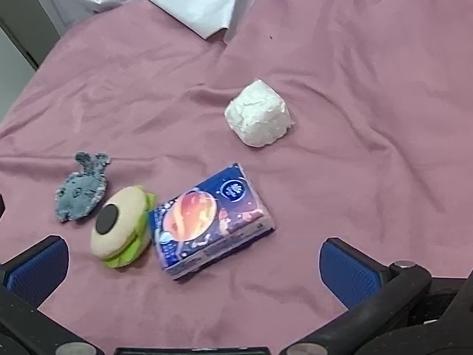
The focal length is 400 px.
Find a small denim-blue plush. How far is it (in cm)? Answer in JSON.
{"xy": [80, 193], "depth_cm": 32.9}
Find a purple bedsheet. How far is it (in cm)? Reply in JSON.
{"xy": [434, 67], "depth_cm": 24.9}
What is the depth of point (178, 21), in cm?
48.6
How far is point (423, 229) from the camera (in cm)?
18.1
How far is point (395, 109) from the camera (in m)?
0.242
